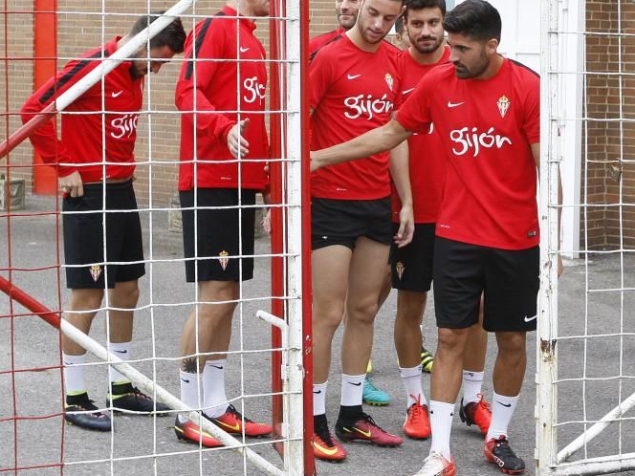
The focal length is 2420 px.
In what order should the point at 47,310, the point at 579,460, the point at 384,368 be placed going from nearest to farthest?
the point at 47,310 → the point at 579,460 → the point at 384,368

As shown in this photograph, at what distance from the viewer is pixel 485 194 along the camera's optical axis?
31.8ft

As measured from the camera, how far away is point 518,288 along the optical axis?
975 centimetres

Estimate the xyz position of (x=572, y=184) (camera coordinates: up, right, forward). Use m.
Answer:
(0.45, 2.14, 20.30)

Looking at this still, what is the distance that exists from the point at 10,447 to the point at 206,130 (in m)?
1.70

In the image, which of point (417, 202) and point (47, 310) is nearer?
point (47, 310)

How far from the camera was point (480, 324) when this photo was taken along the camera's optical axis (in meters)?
11.3

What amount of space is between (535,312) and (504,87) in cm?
96

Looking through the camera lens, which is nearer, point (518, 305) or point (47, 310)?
point (47, 310)

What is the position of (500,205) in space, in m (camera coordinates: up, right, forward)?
(0.13, 0.73, 9.69)

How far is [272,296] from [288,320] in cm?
13

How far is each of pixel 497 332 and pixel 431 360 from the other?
3.48m

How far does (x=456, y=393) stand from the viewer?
9936 mm

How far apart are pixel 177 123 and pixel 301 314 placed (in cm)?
1890

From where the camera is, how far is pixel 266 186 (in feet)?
34.3

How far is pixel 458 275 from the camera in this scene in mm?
9759

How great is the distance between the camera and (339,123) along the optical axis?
34.5ft

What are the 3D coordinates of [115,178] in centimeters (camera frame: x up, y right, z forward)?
(28, -93, 1113)

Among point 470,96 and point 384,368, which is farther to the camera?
point 384,368

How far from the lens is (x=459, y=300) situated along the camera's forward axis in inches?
385

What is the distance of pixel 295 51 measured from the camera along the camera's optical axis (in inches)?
333

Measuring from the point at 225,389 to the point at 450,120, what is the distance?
2806 millimetres

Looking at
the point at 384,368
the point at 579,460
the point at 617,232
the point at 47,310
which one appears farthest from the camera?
the point at 617,232
